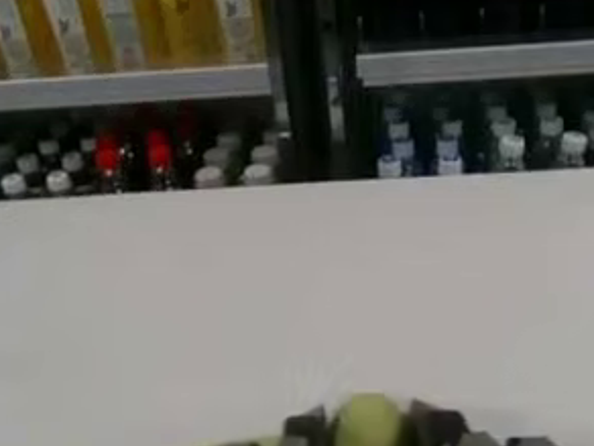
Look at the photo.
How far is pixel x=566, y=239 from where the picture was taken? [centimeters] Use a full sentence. From the viewpoint of this photo, pixel x=566, y=239 is 31.1cm away.
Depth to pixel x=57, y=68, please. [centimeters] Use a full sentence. From the viewpoint of this photo, pixel x=57, y=68 is 92.8cm away.
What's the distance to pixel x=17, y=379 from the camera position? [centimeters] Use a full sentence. Pixel x=17, y=379 is at a depth of 27.2cm.
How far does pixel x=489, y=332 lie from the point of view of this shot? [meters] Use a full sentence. Pixel x=489, y=332 sits 0.260m from the camera.
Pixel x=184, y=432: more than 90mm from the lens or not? Yep.
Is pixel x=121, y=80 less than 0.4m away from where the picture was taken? Nope.
